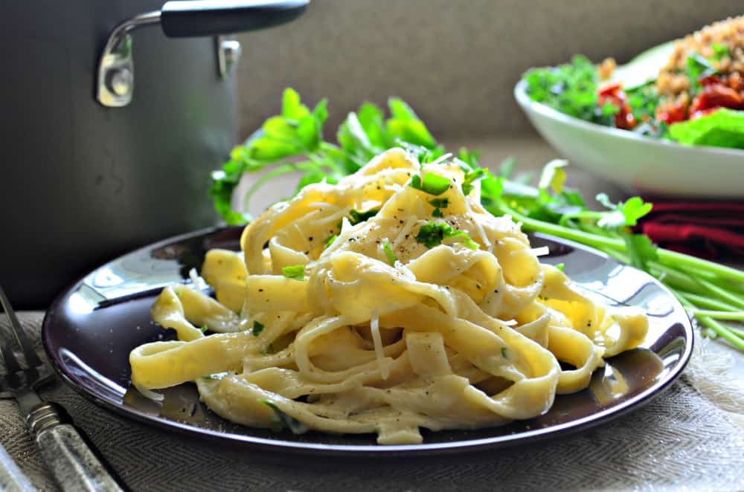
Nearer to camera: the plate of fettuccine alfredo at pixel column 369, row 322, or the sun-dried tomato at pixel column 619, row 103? the plate of fettuccine alfredo
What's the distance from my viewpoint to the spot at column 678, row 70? 78.4 centimeters
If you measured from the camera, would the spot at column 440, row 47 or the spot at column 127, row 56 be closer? the spot at column 127, row 56
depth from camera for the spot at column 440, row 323 47.0 centimeters
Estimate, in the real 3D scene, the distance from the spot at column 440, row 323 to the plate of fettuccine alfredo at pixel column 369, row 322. 2.8 centimeters
